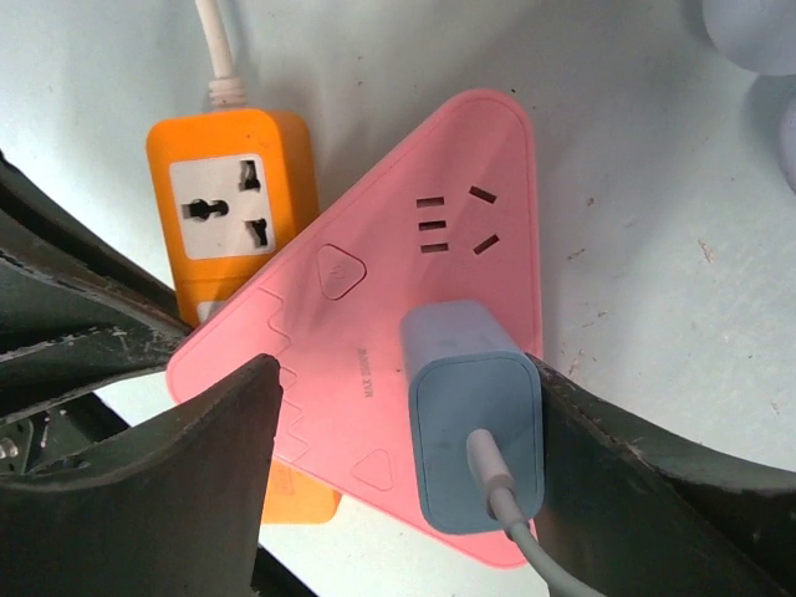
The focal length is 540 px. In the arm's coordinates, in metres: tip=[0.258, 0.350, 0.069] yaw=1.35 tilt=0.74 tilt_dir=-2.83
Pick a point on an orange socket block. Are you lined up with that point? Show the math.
Orange socket block: at (231, 167)
Spot straight below the gripper: (403, 354)
Gap right in the image: about -0.065 m
Gap up in the image: about 0.052 m
Image right, in the arm's axes = (cos(yaw), sin(yaw)) = (cos(1.35), sin(1.35)) = (0.219, 0.976)
Image up, in the arm's axes = (-sin(yaw), cos(yaw)) = (-0.976, 0.219)
Move = gap right * image right + gap up * image up = -0.065 * (0.219, 0.976) + 0.052 * (-0.976, 0.219) = (-0.065, -0.052) m
Target = tip + move = (0.258, 0.350) + (-0.065, -0.052) = (0.193, 0.298) m
Length of the move = sqrt((-0.065)^2 + (-0.052)^2) = 0.083 m
Lined up (within 0.02 m)? 0.083 >= 0.02, so no
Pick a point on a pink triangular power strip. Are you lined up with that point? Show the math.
Pink triangular power strip: at (423, 239)
Spot straight below the gripper: (403, 354)
Gap right in the image: about 0.005 m
Gap up in the image: about 0.034 m
Image right, in the arm's axes = (cos(yaw), sin(yaw)) = (cos(1.35), sin(1.35)) = (0.219, 0.976)
Image up, in the arm's axes = (-sin(yaw), cos(yaw)) = (-0.976, 0.219)
Move = gap right * image right + gap up * image up = 0.005 * (0.219, 0.976) + 0.034 * (-0.976, 0.219) = (-0.032, 0.012) m
Target = tip + move = (0.258, 0.350) + (-0.032, 0.012) = (0.226, 0.362) m
Length of the move = sqrt((-0.032)^2 + 0.012^2) = 0.034 m
Lined up (within 0.02 m)? 0.034 >= 0.02, so no
